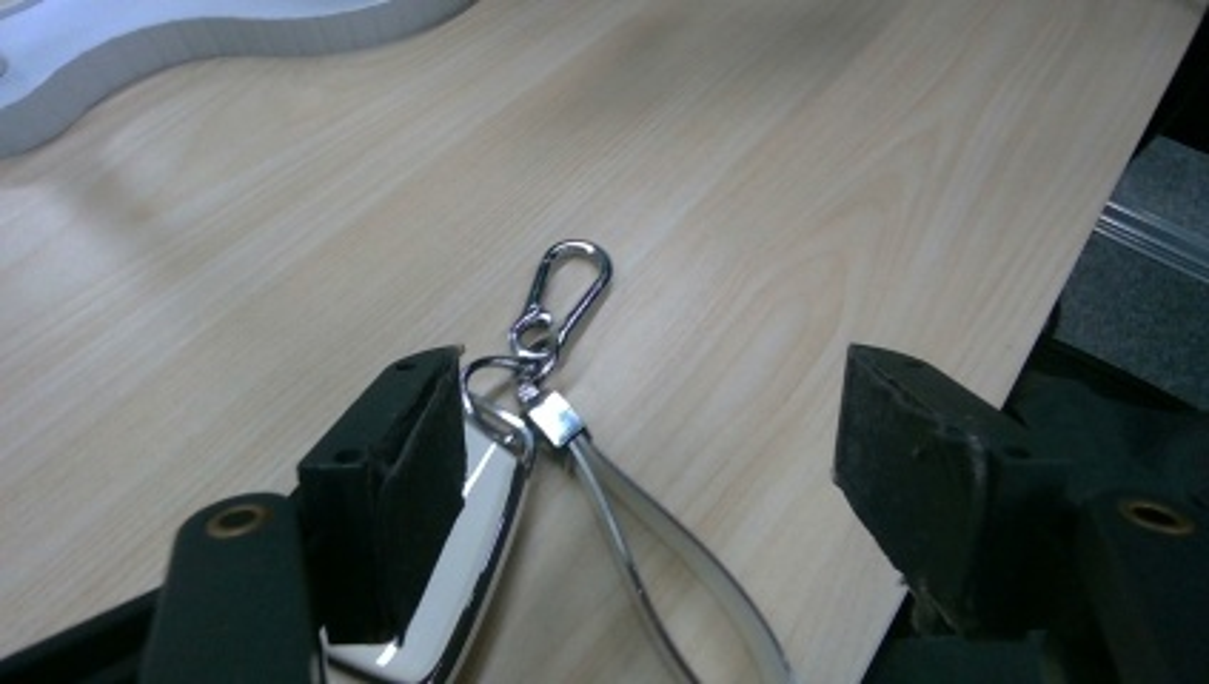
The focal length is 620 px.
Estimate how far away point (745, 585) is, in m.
0.148
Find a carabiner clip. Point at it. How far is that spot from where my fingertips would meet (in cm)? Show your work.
Where the fingertips would meet: pixel (657, 383), depth ≈ 11.4 cm
Carabiner clip: pixel (540, 340), depth ≈ 17.5 cm
Ahead = object depth − fingertip depth = 17.5 − 11.4 = 6.1 cm
Right of the fingertips ≈ -2.8 cm
Down from the fingertips ≈ -0.8 cm
Straight-line distance = √(ahead² + right² + down²) = √(6.1² + (-2.8)² + (-0.8)²) = 6.8 cm
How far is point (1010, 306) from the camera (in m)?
0.192
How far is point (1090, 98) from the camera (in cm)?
24.6
